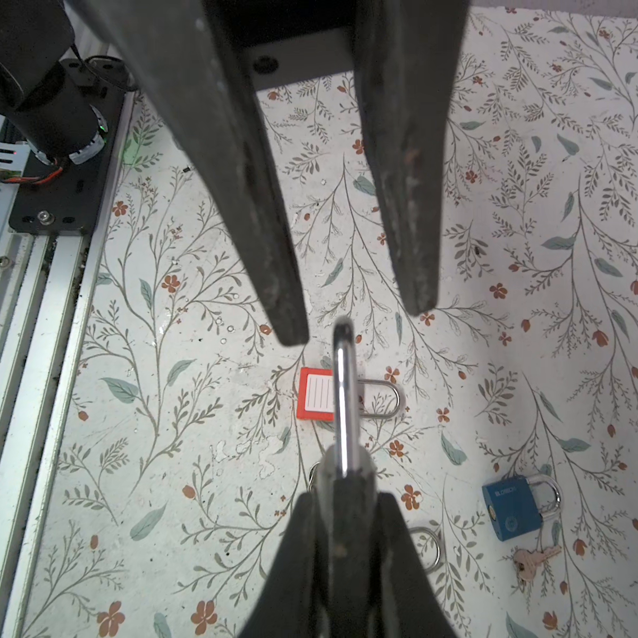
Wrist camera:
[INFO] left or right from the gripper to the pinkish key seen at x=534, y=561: right
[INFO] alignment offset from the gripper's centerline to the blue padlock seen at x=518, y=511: right 0.135 m, down 0.172 m
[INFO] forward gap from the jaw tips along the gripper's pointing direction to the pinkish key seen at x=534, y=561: 0.104 m
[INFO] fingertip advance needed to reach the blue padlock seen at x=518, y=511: 0.120 m
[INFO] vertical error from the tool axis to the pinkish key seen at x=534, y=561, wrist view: down 0.206 m
